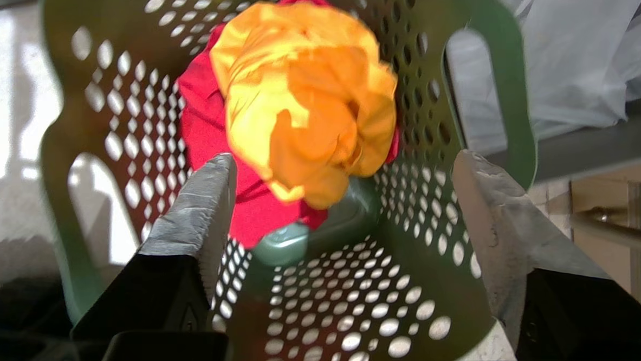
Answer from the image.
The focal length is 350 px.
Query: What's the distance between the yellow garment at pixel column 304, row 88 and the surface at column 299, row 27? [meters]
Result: 0.057
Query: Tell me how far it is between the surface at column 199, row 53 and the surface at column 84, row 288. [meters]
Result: 0.309
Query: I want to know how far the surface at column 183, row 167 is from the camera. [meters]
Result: 0.405
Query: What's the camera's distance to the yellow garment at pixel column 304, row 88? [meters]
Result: 0.319
